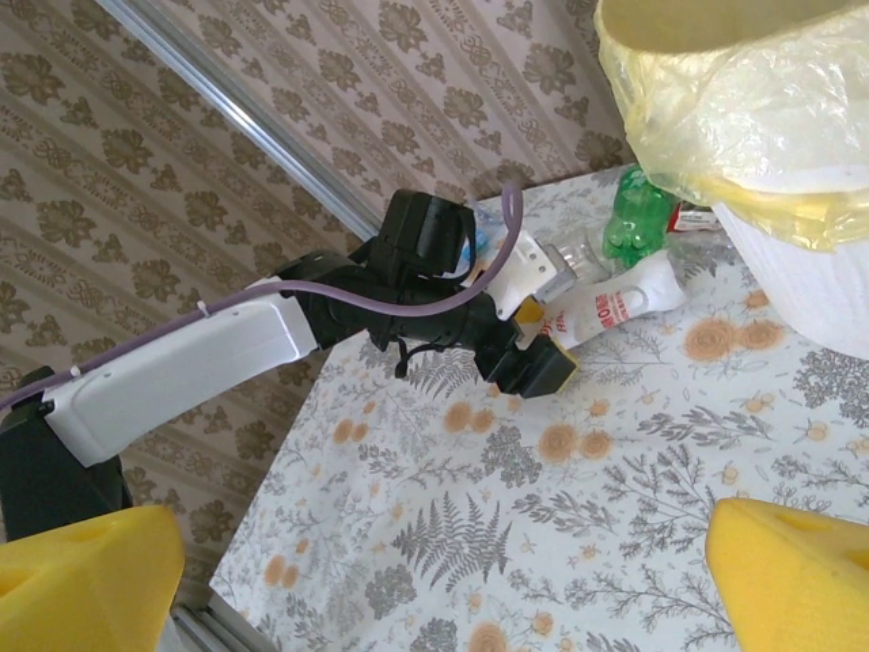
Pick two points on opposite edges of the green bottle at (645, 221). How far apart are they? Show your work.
Physical span: about 5.7 cm
Endpoints: (614, 211), (666, 228)
Span in the image = sqrt((666 - 614)^2 + (228 - 211)^2) = 55 px
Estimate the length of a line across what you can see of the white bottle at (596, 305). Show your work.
Physical span: about 5.0 cm
Endpoints: (588, 286), (606, 329)
Span in the image = sqrt((606 - 588)^2 + (329 - 286)^2) = 47 px
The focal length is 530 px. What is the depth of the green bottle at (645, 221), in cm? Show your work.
Depth = focal length * physical span / span in the image = 530 * 5.7 / 55 = 54.9 cm
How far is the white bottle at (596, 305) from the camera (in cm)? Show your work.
Depth = focal length * physical span / span in the image = 530 * 5.0 / 47 = 56.4 cm
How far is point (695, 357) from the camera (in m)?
0.485
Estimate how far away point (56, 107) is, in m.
0.723
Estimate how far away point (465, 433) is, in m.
0.618
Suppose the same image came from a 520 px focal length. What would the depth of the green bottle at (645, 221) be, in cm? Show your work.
Depth = focal length * physical span / span in the image = 520 * 5.7 / 55 = 53.9 cm
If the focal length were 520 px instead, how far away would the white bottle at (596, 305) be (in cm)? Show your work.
Depth = focal length * physical span / span in the image = 520 * 5.0 / 47 = 55.3 cm
